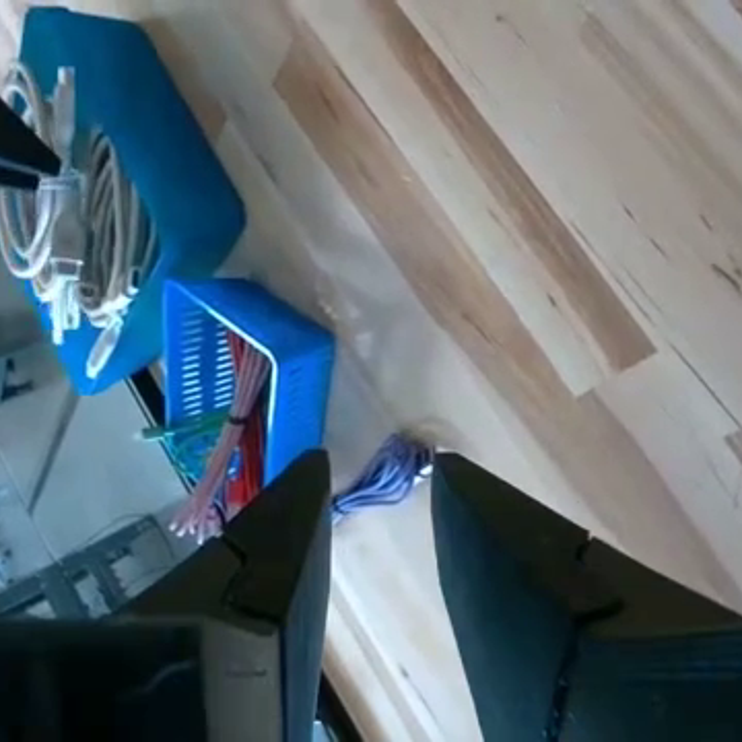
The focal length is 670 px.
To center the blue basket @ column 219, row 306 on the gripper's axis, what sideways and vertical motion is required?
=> Shift 7 centimeters to the left and 4 centimeters down.
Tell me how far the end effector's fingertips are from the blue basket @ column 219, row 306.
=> My estimate: 30 centimeters.
